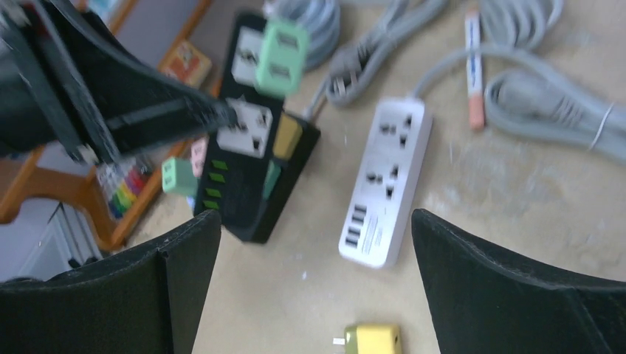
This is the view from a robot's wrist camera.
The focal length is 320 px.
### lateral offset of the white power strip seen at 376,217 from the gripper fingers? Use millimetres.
Right: 54 millimetres.

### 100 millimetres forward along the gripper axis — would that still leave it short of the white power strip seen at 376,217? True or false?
False.

